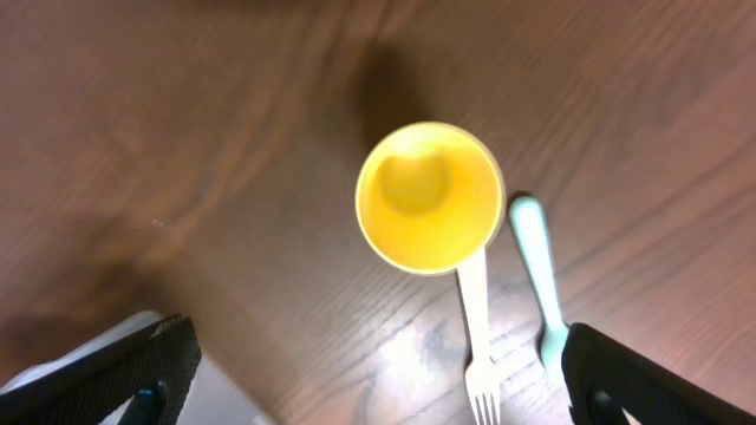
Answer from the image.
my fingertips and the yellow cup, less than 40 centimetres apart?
yes
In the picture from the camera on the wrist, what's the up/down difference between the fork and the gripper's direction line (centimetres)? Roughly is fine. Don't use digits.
seventeen centimetres down
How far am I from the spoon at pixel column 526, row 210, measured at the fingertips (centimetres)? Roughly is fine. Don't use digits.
twenty-one centimetres
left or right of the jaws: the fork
right
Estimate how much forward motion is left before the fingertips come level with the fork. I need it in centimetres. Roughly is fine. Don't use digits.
fifteen centimetres
